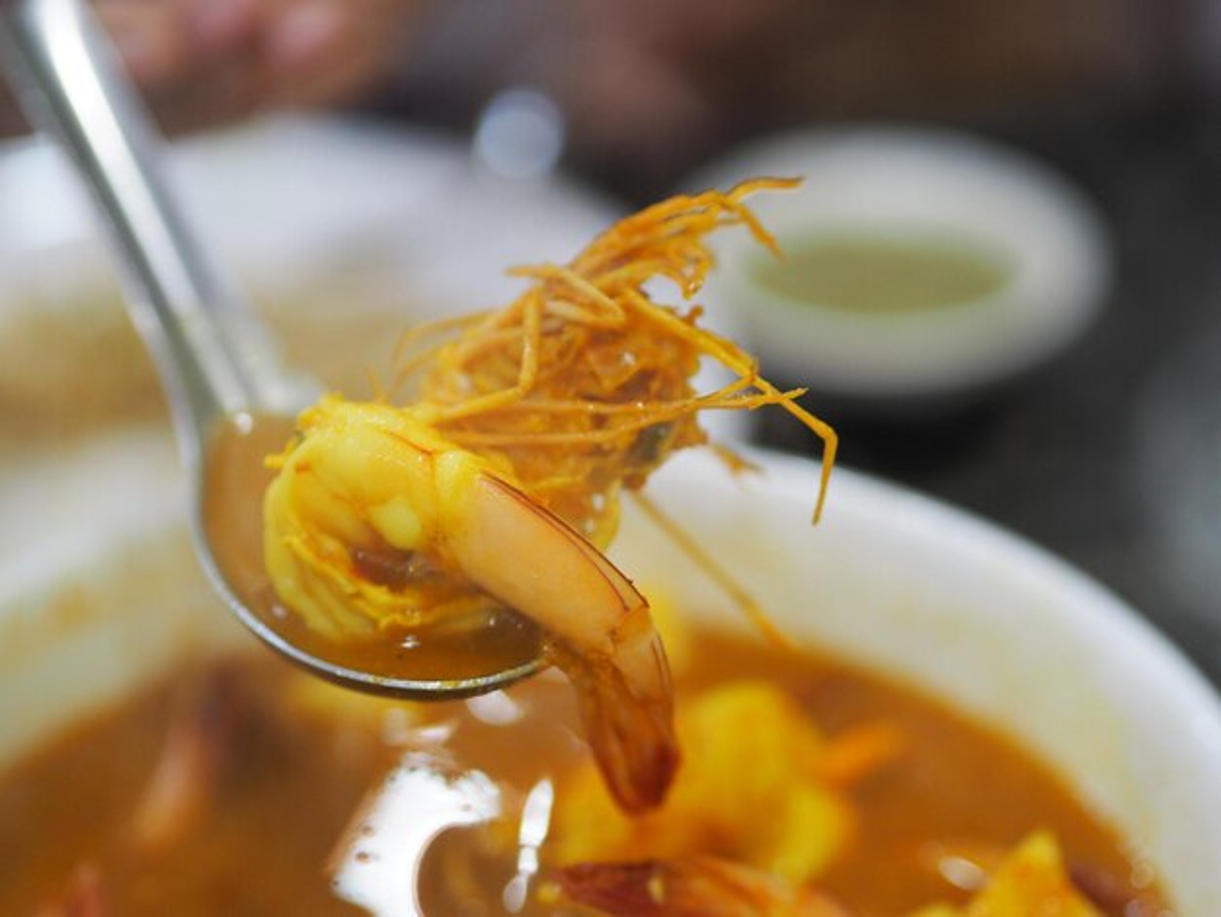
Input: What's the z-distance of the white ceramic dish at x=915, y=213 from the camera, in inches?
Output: 21.4
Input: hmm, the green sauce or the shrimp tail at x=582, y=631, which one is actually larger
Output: green sauce
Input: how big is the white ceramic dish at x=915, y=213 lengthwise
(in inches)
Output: 3.7
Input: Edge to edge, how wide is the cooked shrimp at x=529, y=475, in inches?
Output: 1.7
